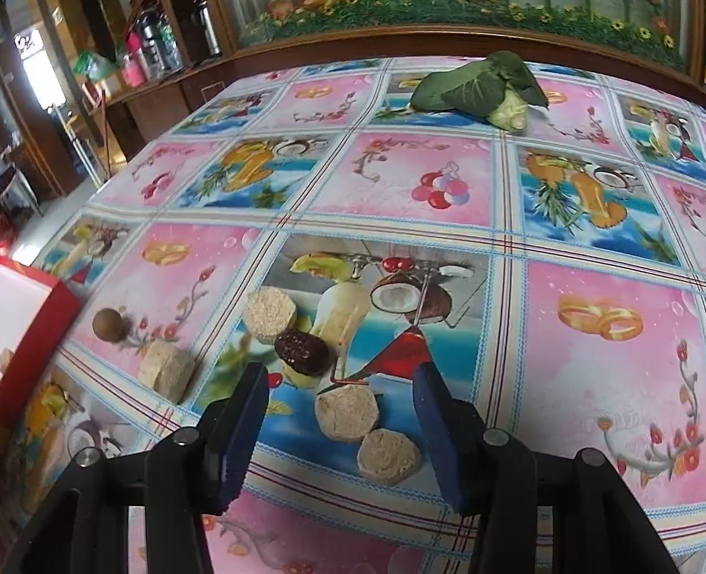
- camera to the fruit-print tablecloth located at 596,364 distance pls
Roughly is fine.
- approximately 129 mm
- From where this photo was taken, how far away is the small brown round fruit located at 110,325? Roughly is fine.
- approximately 176 mm
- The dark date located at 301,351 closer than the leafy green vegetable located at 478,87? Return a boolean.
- true
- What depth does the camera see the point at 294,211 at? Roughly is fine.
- approximately 237 mm
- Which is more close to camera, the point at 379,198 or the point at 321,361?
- the point at 321,361
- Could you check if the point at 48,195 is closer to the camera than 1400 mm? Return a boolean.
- false
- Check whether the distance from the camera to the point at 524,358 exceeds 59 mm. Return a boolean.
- true
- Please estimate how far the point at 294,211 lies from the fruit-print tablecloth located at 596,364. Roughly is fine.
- approximately 209 mm
